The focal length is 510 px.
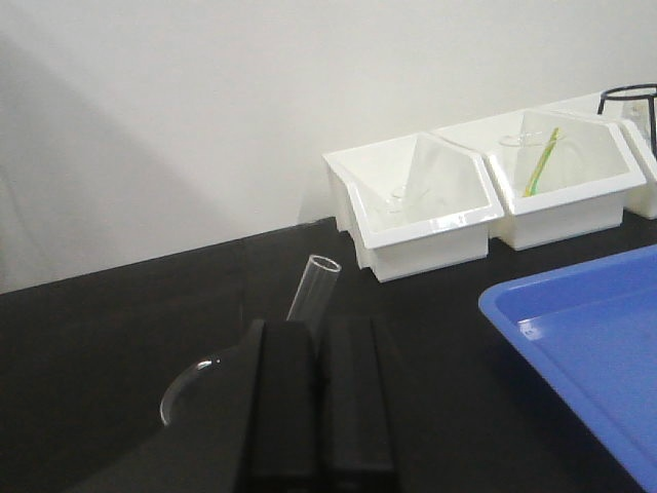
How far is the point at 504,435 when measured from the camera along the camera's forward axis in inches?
13.11

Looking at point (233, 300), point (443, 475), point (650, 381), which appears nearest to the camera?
point (443, 475)

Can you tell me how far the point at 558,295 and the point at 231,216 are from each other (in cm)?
49.7

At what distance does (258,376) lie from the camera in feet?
0.30

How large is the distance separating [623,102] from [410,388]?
0.66 metres

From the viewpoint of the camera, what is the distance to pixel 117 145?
735 mm

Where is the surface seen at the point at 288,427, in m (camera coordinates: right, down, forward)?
(-0.004, 0.032, 0.079)

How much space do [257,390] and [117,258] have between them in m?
0.76

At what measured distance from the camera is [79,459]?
15.42 inches

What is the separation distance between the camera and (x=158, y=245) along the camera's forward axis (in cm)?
78.8

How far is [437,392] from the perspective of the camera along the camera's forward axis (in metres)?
0.38

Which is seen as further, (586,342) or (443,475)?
(586,342)

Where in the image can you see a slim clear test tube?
[314, 286]

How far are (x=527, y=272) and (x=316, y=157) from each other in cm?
37.0

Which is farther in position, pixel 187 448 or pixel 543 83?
pixel 543 83

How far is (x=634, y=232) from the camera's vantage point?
1.822ft

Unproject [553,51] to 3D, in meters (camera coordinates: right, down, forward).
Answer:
(0.361, -0.266, 0.774)

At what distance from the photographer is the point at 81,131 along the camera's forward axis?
72.3 cm
